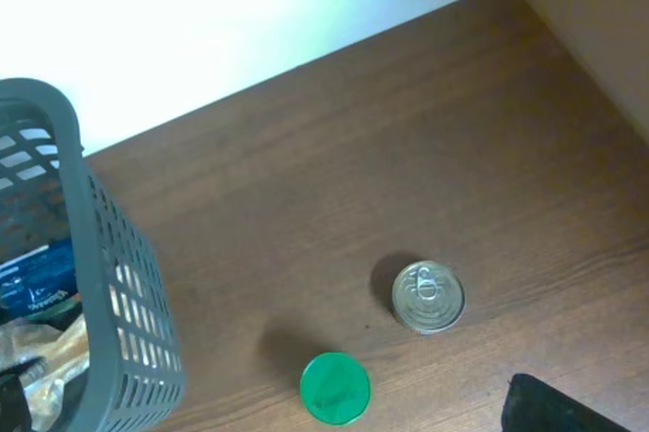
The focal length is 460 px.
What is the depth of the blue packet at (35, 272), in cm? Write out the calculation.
True size ~ 6.4 cm
Endpoints: (28, 254), (50, 306)
Apparent size = sqrt((50 - 28)**2 + (306 - 254)**2) = 56 px
Distance from the camera = focal length * true size / apparent size = 460 * 6.4 / 56 = 52.6 cm
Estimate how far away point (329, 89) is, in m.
0.646
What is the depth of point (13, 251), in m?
0.544
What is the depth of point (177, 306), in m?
0.568
